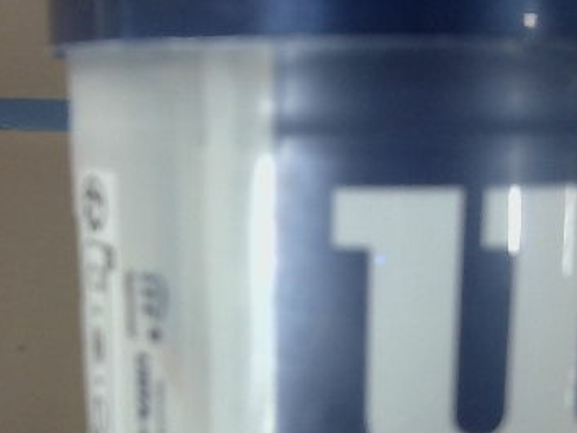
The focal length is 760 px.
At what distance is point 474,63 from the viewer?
86 millimetres

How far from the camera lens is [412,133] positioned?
0.283ft

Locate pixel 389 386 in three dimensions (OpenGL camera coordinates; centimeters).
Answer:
(1.2, -2.0, -8.8)

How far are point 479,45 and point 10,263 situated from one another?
18.5 cm

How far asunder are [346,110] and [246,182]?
0.014 meters

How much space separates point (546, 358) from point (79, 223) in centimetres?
15.4

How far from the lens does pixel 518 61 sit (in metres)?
0.089

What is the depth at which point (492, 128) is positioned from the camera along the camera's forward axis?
8.9 centimetres

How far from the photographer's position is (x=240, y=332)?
0.287 feet

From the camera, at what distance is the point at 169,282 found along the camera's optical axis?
9.1cm

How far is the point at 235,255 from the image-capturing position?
0.285 feet

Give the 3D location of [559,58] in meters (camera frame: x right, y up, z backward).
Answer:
(0.033, 0.019, -0.094)

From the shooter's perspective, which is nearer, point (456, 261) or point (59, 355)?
point (456, 261)

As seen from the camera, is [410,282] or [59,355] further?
[59,355]

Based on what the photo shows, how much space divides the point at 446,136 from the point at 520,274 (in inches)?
0.85

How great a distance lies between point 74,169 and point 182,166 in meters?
0.144

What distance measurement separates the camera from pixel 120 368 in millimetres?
96

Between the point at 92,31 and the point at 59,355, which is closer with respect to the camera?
the point at 92,31

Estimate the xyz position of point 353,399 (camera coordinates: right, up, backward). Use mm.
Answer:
(7, -21, -87)

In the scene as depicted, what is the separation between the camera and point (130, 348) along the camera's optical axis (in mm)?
95
